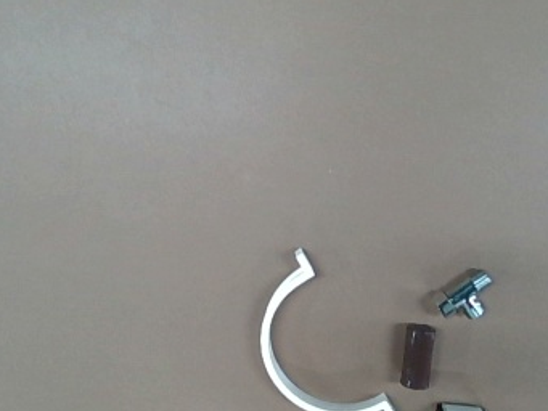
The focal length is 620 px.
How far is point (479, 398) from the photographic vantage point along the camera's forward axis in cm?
62.6

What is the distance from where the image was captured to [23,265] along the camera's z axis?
2.133 ft

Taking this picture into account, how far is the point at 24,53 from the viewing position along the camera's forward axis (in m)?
0.631

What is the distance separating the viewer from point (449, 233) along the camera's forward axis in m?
0.614

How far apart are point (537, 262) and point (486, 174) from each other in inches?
4.09

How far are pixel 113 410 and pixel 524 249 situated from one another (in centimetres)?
45.9

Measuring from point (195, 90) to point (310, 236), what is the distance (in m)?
0.183

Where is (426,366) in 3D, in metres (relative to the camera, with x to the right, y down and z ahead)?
(0.152, 0.161, 0.604)

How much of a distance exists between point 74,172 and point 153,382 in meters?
0.232

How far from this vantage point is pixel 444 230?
0.614 m

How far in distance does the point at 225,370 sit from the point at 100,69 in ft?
1.073

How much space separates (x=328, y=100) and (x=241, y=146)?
9.6 cm

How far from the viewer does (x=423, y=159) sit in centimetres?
61.0

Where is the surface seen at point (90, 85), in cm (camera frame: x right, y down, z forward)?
(-17.9, -11.7, 62.9)

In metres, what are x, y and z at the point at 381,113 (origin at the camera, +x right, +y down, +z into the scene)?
(0.105, -0.089, 0.609)

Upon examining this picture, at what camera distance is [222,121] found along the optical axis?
62.2 centimetres

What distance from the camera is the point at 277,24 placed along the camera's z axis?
2.002ft

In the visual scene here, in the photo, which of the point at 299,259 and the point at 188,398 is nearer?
the point at 299,259

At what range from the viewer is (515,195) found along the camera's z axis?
606 millimetres
